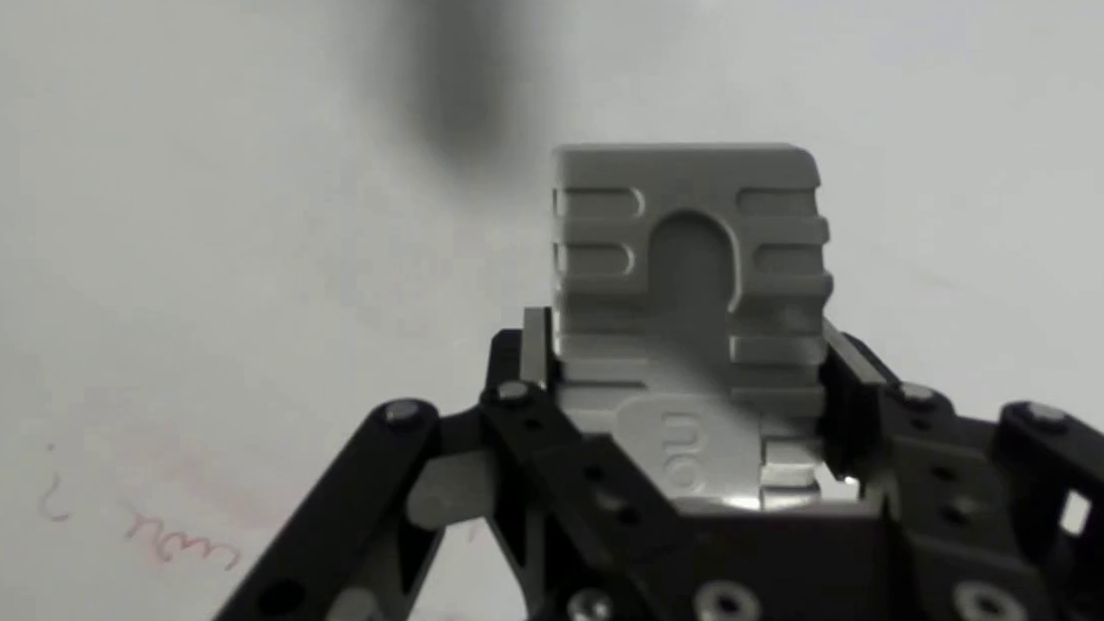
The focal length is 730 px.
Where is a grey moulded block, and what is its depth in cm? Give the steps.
Position in the image: (693, 284)
Endpoints: (552, 323), (822, 323)
Span in the image = 822 - 552 = 270 px
True span ≈ 5.4 cm
Distance = focal length * true span / span in the image = 730 * 5.4 / 270 = 14.6 cm
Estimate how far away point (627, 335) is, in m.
0.146
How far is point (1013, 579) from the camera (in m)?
0.077
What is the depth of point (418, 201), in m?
0.368
